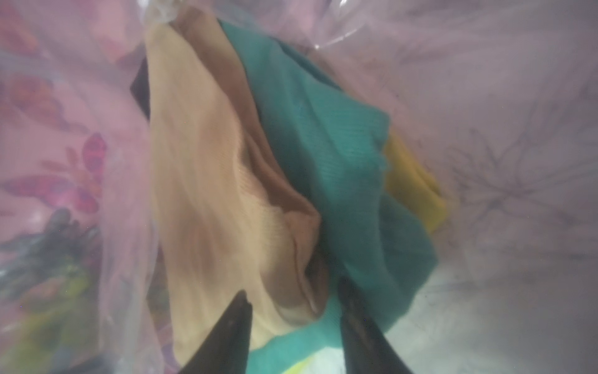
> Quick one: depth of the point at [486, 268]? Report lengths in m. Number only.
0.09
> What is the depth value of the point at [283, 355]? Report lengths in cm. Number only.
14
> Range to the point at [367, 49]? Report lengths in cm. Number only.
14
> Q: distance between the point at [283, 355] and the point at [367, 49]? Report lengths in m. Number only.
0.20
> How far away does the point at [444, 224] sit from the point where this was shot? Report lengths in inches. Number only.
4
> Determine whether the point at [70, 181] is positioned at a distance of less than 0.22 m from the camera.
No.
